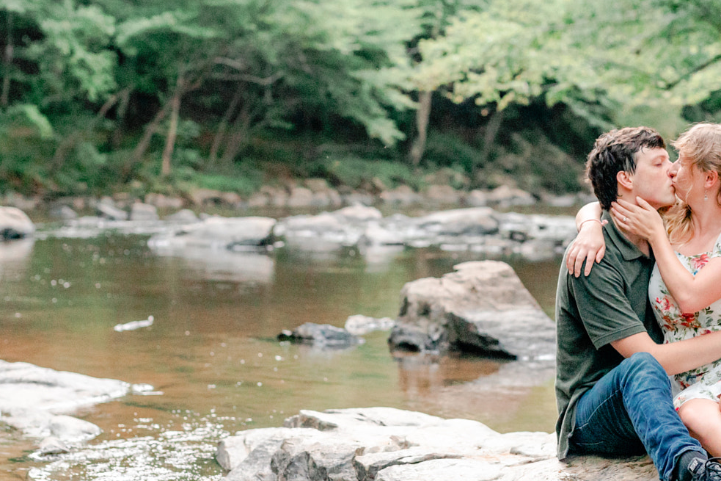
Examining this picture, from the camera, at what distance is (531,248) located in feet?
57.6

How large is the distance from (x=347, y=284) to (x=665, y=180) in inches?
350

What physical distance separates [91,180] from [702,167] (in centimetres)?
2144

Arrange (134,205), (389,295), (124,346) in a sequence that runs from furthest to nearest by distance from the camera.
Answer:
(134,205) → (389,295) → (124,346)

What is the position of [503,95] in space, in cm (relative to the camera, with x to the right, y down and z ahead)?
(431, -435, 3164)

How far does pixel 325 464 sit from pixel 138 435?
1444mm

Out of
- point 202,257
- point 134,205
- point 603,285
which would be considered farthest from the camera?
point 134,205

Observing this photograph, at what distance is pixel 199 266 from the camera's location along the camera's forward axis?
14.2 metres

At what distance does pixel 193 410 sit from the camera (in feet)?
20.7

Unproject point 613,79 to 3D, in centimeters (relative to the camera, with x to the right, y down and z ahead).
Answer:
(400, -254, 1648)

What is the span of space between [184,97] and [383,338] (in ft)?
70.6

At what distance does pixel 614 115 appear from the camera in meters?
34.7

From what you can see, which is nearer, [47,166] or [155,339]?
[155,339]

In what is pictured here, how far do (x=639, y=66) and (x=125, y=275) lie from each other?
27.6ft

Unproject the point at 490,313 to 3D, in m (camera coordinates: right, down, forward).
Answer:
(1.06, 0.60, 8.62)

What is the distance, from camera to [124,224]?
20.1 meters

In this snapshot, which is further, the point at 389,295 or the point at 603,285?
the point at 389,295

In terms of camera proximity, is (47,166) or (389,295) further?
(47,166)

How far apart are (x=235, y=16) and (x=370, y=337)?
53.4 ft

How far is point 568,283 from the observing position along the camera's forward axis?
154 inches

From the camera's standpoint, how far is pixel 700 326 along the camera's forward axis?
382 cm

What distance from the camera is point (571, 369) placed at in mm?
4040

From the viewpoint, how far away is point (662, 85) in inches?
647
